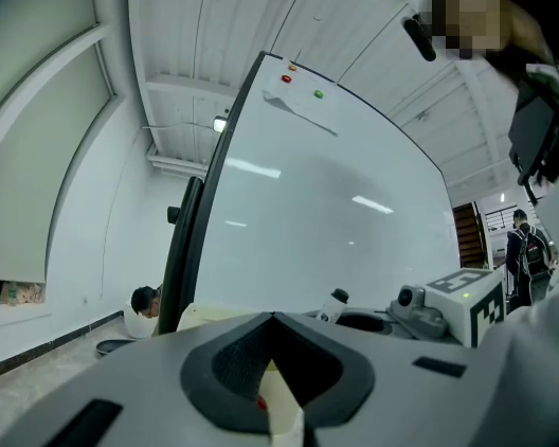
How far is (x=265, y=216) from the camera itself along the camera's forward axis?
24.2cm

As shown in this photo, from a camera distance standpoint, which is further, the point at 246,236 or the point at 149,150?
the point at 149,150

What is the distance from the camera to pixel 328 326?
7.9 cm

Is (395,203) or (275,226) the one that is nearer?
(275,226)

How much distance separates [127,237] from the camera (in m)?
2.003

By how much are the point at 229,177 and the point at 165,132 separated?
8.642 feet

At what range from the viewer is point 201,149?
2299 millimetres

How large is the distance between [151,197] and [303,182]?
3.115m

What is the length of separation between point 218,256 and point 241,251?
33 millimetres

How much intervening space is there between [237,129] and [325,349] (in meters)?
0.318

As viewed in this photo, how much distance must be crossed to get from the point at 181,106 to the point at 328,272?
2.354 meters

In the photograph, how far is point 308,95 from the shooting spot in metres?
0.369

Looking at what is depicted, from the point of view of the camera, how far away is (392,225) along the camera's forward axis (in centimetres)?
35.8

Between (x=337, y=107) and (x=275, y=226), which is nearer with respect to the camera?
(x=275, y=226)

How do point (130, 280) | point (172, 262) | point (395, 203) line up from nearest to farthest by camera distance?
1. point (172, 262)
2. point (395, 203)
3. point (130, 280)

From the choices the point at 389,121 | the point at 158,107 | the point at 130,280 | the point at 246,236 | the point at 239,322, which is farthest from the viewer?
the point at 130,280

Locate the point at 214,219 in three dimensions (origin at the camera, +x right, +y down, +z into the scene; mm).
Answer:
(-90, -6, 212)

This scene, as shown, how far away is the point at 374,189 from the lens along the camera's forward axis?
361 mm

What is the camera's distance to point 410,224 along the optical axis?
39.9 cm

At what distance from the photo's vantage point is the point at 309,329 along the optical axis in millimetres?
76

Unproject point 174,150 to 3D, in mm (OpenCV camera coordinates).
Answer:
(-1736, -1250, 2279)

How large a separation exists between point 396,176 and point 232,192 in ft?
1.574

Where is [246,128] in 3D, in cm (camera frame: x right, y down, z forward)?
(-5.9, -17.4, 26.9)
